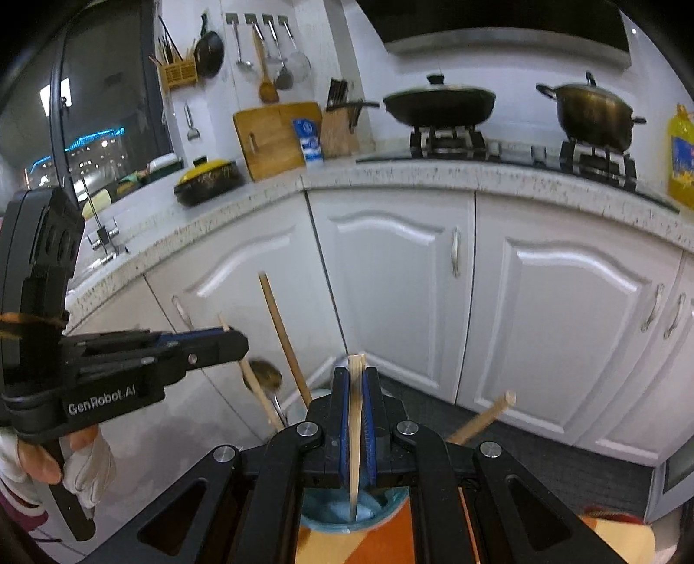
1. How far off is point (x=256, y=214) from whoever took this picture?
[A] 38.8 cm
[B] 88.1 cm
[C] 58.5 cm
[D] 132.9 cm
C
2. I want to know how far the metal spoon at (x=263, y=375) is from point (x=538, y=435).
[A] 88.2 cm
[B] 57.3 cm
A
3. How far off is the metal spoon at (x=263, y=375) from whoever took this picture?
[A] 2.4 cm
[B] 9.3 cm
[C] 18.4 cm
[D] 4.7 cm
C
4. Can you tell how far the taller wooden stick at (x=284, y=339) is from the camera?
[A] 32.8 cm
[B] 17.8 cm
B
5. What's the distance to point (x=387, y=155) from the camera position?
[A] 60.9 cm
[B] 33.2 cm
A
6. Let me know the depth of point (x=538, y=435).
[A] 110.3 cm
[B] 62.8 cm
B
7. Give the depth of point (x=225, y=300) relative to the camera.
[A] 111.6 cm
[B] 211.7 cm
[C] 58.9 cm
C
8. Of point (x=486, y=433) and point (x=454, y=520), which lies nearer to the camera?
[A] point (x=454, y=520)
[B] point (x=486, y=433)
A
